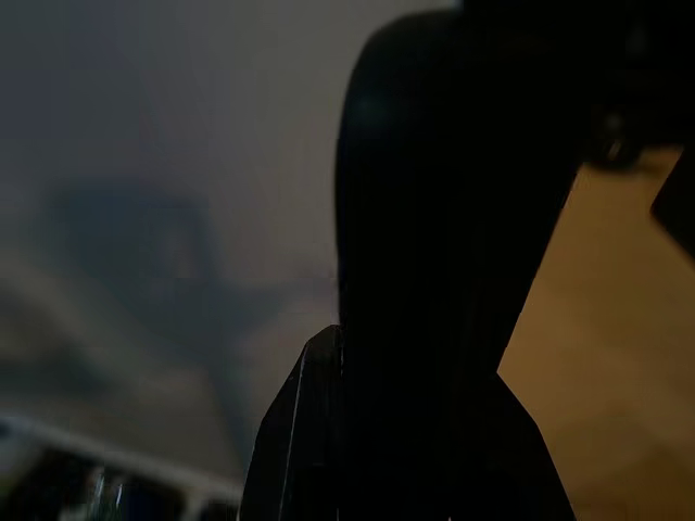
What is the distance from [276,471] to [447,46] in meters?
0.07

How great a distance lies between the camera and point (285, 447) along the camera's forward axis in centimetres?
6.7

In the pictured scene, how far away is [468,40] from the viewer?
0.07 m

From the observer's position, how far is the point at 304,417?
2.76 inches

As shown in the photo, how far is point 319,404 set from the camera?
0.07 meters

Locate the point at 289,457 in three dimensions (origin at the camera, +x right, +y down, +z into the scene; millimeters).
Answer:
(-8, 30, 65)

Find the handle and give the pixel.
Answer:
(434, 270)

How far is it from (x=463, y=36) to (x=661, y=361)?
0.88 metres

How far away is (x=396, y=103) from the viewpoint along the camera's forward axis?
68 millimetres

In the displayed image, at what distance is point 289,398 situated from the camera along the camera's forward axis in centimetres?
7.5

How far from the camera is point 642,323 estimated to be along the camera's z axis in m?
0.77

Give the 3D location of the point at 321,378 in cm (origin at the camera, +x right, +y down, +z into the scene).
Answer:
(-0.4, 2.2, 7.7)

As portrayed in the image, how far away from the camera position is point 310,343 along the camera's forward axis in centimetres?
9.2
